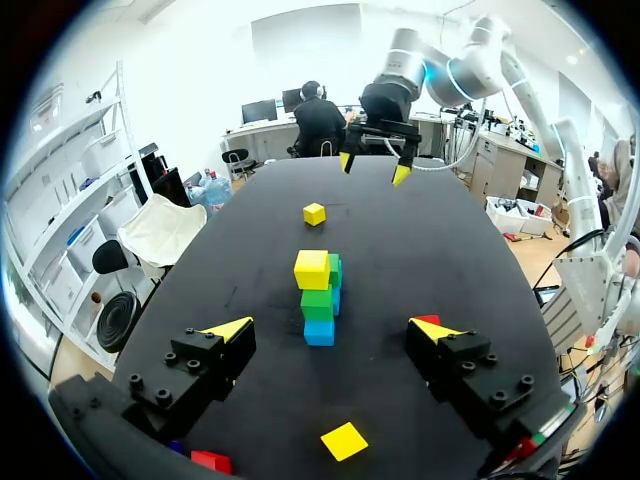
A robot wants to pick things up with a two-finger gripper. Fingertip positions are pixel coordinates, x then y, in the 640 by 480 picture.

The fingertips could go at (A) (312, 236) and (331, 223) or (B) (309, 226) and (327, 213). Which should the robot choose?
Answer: B

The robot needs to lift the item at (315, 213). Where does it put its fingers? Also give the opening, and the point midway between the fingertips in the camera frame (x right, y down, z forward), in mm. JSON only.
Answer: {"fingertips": [[299, 220], [330, 215]], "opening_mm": 61, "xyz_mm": [-29, -53, 418]}

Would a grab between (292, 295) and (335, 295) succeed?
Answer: Yes

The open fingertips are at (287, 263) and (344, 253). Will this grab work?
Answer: No

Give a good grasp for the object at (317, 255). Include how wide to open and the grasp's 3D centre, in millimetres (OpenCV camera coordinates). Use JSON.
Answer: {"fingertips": [[289, 295], [341, 292]], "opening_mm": 55, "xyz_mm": [-15, 52, 215]}

